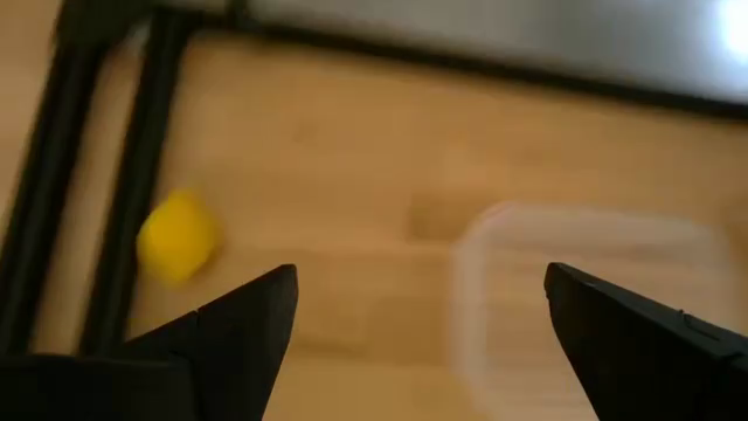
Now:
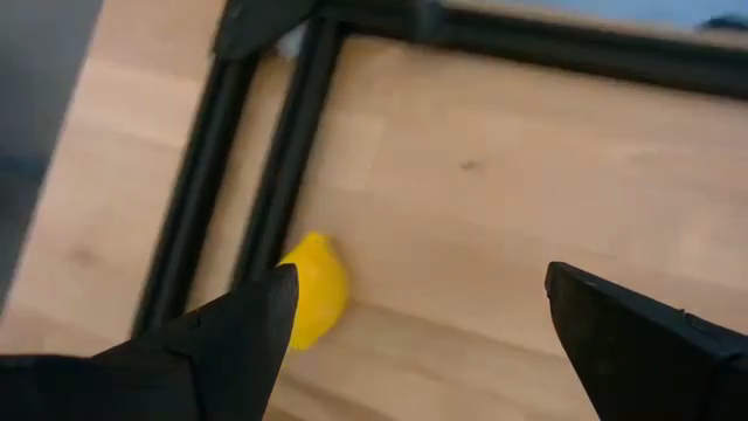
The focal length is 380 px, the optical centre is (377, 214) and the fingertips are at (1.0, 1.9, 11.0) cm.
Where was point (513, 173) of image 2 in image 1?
[334, 136]
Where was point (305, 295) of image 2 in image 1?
[179, 243]
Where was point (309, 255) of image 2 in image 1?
[176, 212]
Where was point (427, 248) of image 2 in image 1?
[276, 195]
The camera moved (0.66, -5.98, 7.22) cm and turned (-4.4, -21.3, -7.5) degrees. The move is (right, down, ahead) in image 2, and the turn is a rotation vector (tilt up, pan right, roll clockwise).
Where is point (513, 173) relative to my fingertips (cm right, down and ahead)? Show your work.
In image 1: (334, 136)
Lens distortion: small
Corrected for the turn = (334, 136) rotated by (4.4, 21.3, 7.5) degrees = (491, 106)
Shift in y = 106 - 173 = -67 px
Pixels from centre = 106 - 214 = -108 px
Depth = (focal length × move down - pixels from centre × move ahead) / shift = (380 × (-5.98) - (-108) × 7.22) / (-67) = (-2272.4 - (-779.76)) / (-67) = -1492.64 / (-67) = 22.3 cm
Right of the camera = (x - centre x) × depth / focal length = (513 - 377) × 22.3 / 380 = 8.0 cm
Down from the camera = (y - centre y) × depth / focal length = (173 - 214) × 22.3 / 380 = -2.4 cm
Offset = (right, down, depth) - fingertips = (8.0, -2.4, 22.3) - (1.0, 1.9, 11.0) = (7.0, -4.3, 11.3) cm
Would the fingertips close on that exact spot? no
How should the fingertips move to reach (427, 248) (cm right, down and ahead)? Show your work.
In image 1: (276, 195)
Lens distortion: small
Corrected for the turn = (276, 195) rotated by (4.4, 21.3, 7.5) degrees = (424, 163)
Shift in y = 163 - 248 = -85 px
Pixels from centre = 163 - 214 = -51 px
Depth = (focal length × move down - pixels from centre × move ahead) / shift = (380 × (-5.98) - (-51) × 7.22) / (-85) = (-2272.4 - (-368.22)) / (-85) = -1904.18 / (-85) = 22.4 cm
Right of the camera = (x - centre x) × depth / focal length = (427 - 377) × 22.4 / 380 = 2.9 cm
Down from the camera = (y - centre y) × depth / focal length = (248 - 214) × 22.4 / 380 = 2.0 cm
Offset = (right, down, depth) - fingertips = (2.9, 2.0, 22.4) - (1.0, 1.9, 11.0) = (1.9, 0.1, 11.4) cm
Would the fingertips close on that exact spot? no
